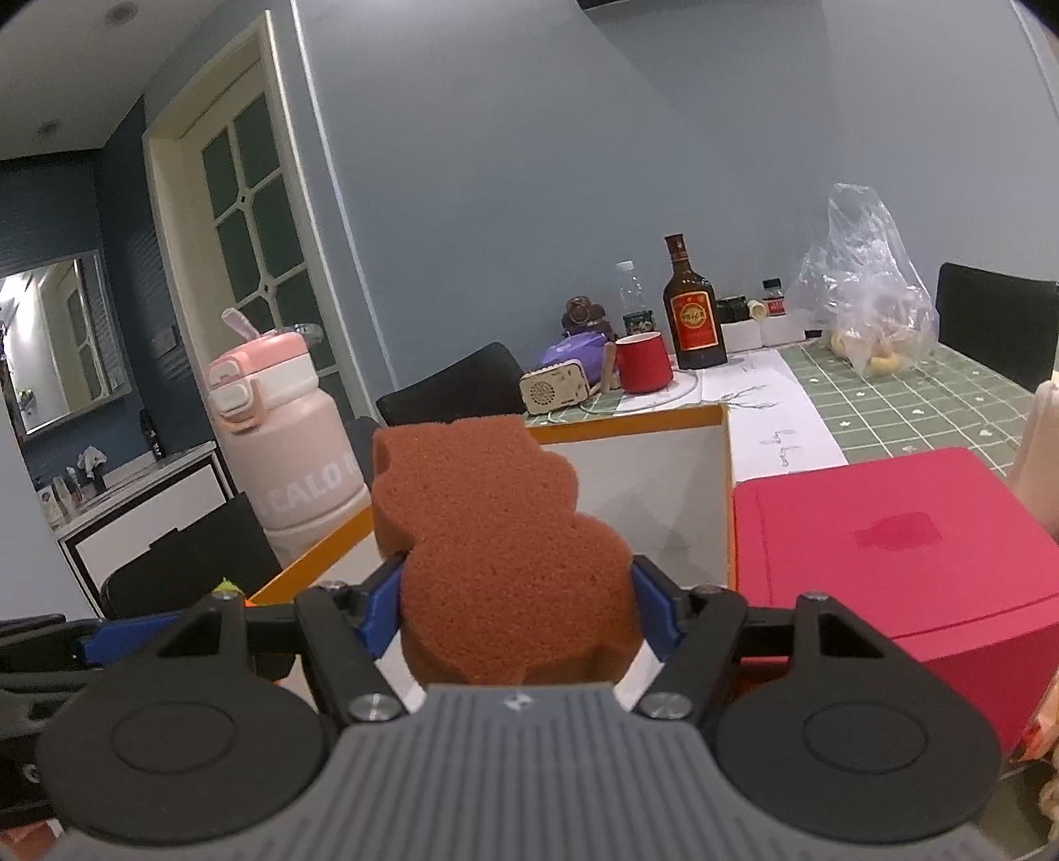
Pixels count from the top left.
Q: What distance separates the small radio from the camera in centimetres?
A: 83.8 cm
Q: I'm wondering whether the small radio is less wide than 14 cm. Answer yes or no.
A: yes
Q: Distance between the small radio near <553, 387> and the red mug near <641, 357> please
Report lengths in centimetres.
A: 15.8 cm
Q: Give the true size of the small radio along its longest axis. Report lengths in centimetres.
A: 11.5 cm
